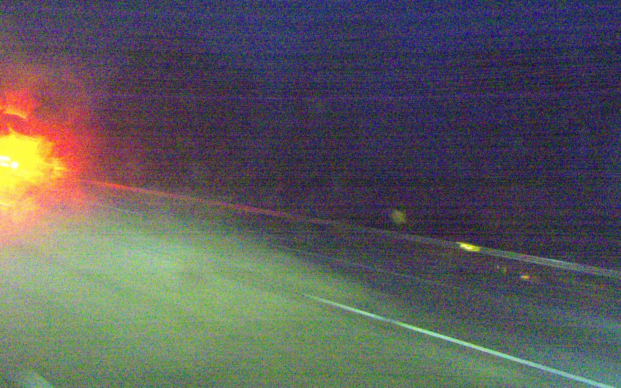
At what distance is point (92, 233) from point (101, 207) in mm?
7640

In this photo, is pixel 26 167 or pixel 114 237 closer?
pixel 114 237

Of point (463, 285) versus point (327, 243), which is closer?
point (463, 285)

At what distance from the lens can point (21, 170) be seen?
33.5 m

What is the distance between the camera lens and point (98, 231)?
8.99 m

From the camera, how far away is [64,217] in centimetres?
1091

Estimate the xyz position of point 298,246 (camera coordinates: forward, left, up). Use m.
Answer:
(11.11, 0.38, -1.55)

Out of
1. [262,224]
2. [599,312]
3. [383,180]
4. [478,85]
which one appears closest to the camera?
[478,85]

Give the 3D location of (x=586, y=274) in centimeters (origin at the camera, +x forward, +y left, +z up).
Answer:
(1496, -1143, -320)

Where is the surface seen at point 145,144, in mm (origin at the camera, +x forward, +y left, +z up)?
(53179, 24499, 7035)

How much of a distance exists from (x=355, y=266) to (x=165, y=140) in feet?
150

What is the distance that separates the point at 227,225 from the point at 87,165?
6821cm

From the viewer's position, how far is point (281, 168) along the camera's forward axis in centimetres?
3372

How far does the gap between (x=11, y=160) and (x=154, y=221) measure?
30440 millimetres

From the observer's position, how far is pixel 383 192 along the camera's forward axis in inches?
1381

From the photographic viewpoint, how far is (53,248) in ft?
21.7

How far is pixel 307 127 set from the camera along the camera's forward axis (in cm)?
2707

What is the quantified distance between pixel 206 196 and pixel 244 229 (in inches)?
1086

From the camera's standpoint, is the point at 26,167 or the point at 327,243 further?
the point at 26,167

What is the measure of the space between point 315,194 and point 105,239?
2601 centimetres

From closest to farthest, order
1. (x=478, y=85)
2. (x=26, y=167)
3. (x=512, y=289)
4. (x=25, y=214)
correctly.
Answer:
1. (x=478, y=85)
2. (x=512, y=289)
3. (x=25, y=214)
4. (x=26, y=167)

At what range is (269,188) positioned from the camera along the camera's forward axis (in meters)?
33.9

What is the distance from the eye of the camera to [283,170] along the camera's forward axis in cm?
3364
